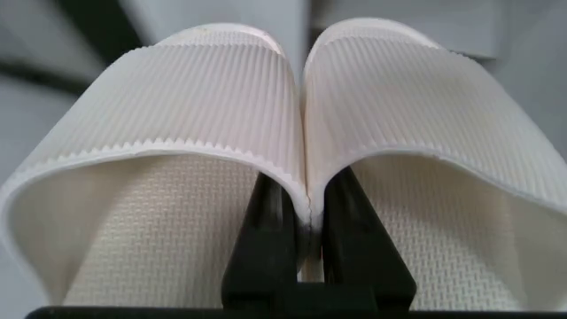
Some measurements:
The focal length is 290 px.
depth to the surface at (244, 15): 36.3 centimeters
